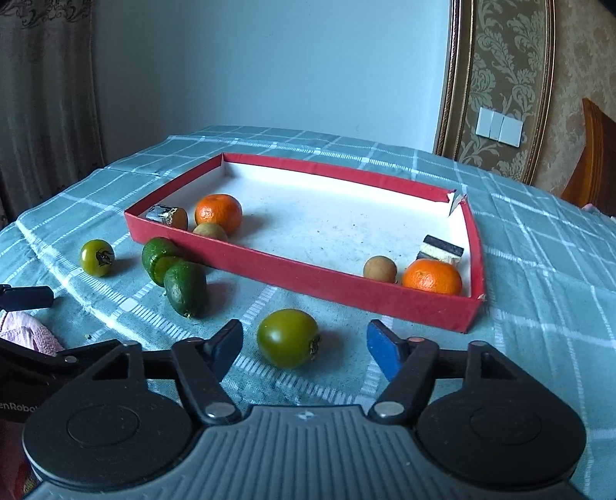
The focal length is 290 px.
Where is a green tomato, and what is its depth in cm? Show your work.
Pixel: (287, 335)
Endpoints: (261, 352), (316, 323)
Size in pixels = sqrt((316 - 261)^2 + (352 - 323)^2) = 62 px
True size: about 3.4 cm
Depth = focal length * true size / size in pixels = 290 * 3.4 / 62 = 15.9 cm
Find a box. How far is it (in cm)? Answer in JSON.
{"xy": [315, 221], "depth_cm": 29.5}
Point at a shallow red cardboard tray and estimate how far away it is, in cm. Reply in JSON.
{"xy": [443, 311], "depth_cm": 17.5}
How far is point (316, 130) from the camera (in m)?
0.839
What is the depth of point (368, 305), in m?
0.195
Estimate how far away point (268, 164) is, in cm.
36.3
